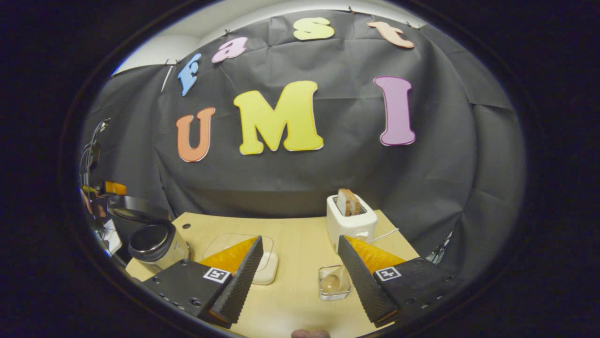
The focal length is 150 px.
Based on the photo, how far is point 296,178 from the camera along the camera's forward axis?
61.8 centimetres

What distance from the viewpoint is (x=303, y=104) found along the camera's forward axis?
504mm

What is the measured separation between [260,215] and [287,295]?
0.508 meters

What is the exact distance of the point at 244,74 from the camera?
50.4cm

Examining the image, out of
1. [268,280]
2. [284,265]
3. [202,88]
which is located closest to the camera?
[268,280]

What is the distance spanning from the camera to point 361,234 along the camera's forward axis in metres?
0.375

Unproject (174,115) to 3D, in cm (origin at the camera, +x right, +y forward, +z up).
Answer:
(-77.1, 64.7, 48.7)

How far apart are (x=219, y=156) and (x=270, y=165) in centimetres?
27.2

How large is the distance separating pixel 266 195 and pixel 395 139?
0.596m

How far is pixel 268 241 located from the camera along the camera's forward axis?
56.5 centimetres

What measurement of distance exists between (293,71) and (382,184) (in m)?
0.643

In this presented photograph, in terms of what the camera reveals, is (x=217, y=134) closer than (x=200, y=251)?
No

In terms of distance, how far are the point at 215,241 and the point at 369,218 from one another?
0.621 metres

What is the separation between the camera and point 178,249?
34.1cm

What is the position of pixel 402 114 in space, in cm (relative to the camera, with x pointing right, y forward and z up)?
(38.9, 41.7, 28.6)

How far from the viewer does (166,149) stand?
72.8cm

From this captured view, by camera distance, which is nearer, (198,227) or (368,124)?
(368,124)

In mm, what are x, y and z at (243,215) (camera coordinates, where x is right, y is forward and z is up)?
(-287, 786, -195)

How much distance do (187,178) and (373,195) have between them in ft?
3.261

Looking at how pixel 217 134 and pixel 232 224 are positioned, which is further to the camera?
pixel 232 224

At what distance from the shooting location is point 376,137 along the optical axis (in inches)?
19.03

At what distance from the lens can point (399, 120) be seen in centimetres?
43.0

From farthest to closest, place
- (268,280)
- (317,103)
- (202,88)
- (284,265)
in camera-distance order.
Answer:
1. (202,88)
2. (317,103)
3. (284,265)
4. (268,280)
